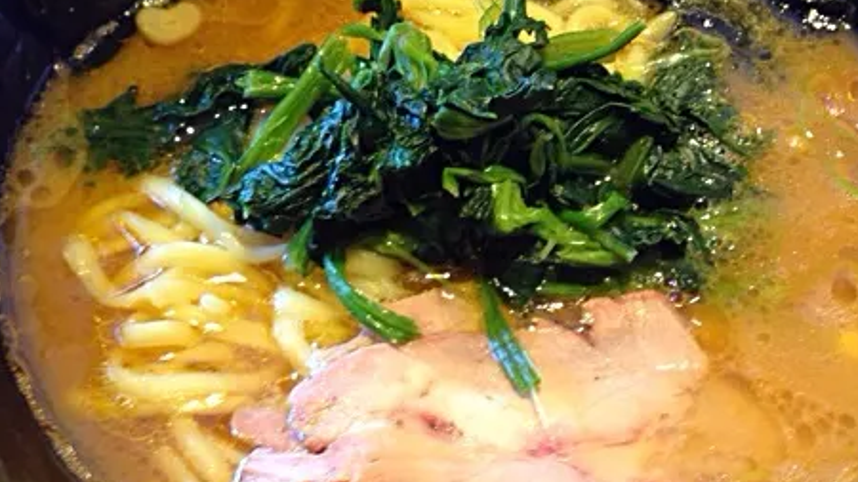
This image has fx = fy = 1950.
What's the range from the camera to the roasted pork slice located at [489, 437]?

roughly 333 mm

